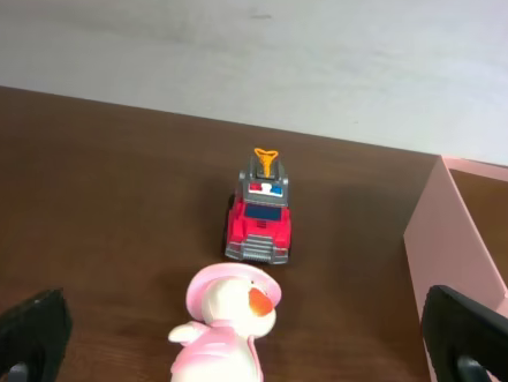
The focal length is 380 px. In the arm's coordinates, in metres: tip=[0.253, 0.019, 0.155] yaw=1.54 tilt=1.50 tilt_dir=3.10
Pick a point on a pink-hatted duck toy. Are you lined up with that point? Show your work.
Pink-hatted duck toy: at (233, 293)
Going straight down, the gripper lands: below the picture
Gap right in the picture ≈ 0.006 m
Gap up in the picture ≈ 0.103 m
Picture right, in the arm's axes = (cos(yaw), sin(yaw)) = (cos(1.54), sin(1.54)) = (0.031, 1.000)
Picture up, in the arm's axes = (-sin(yaw), cos(yaw)) = (-1.000, 0.031)
Move = gap right × picture right + gap up × picture up = 0.006 × (0.031, 1.000) + 0.103 × (-1.000, 0.031) = (-0.103, 0.009) m
New position = tip + move = (0.253, 0.019) + (-0.103, 0.009) = (0.150, 0.028) m
Distance to move = √((-0.103)² + 0.009²) = 0.103 m
Lined up (within 0.02 m)? 0.103 ≥ 0.02, so no
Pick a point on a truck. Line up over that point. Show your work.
Truck: at (259, 215)
Going straight down, the gripper lands: below the picture
Gap right in the picture ≈ 0.026 m
Gap up in the picture ≈ 0.196 m
Picture right, in the arm's axes = (cos(yaw), sin(yaw)) = (cos(1.54), sin(1.54)) = (0.031, 1.000)
Picture up, in the arm's axes = (-sin(yaw), cos(yaw)) = (-1.000, 0.031)
Move = gap right × picture right + gap up × picture up = 0.026 × (0.031, 1.000) + 0.196 × (-1.000, 0.031) = (-0.195, 0.032) m
New position = tip + move = (0.253, 0.019) + (-0.195, 0.032) = (0.058, 0.051) m
Distance to move = √((-0.195)² + 0.032²) = 0.198 m
Lined up before moving (within 0.02 m)? 0.198 ≥ 0.02, so no
